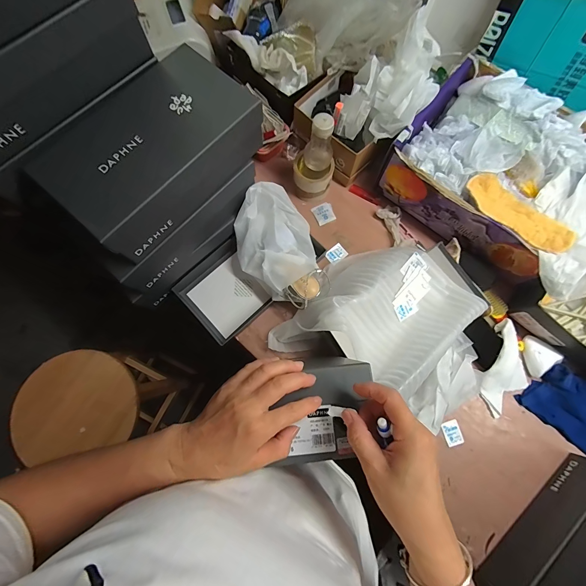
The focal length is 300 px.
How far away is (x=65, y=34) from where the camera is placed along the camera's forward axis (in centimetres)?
34.5

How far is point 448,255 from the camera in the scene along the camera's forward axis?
2.021 ft

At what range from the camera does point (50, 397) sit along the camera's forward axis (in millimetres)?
684

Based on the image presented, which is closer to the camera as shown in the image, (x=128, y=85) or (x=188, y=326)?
(x=128, y=85)

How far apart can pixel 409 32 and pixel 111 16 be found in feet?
1.603

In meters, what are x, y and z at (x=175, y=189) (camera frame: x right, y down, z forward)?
(-0.166, -0.147, 0.421)

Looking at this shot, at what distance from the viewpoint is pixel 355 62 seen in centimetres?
67.2

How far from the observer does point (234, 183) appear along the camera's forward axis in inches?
20.57

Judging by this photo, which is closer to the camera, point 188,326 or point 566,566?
point 566,566

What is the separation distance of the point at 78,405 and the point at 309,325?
0.571m

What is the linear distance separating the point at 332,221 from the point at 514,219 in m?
0.353

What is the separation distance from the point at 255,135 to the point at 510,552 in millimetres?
845

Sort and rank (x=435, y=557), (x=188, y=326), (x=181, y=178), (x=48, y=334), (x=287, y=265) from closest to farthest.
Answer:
(x=435, y=557), (x=181, y=178), (x=287, y=265), (x=188, y=326), (x=48, y=334)

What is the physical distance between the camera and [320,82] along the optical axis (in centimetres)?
65.7

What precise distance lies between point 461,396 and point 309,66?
0.757 m

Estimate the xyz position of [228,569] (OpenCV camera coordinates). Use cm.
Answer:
(-4.5, 19.2, 20.7)

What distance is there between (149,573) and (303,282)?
1.513 ft

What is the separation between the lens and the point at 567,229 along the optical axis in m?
0.530

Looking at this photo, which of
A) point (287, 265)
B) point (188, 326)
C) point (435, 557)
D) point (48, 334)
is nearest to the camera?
point (435, 557)

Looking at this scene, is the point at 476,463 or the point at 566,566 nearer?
the point at 566,566

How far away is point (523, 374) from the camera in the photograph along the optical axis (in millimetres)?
615

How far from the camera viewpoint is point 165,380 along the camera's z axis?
893 millimetres

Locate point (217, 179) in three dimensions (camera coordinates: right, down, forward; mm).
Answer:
(-122, -182, 478)
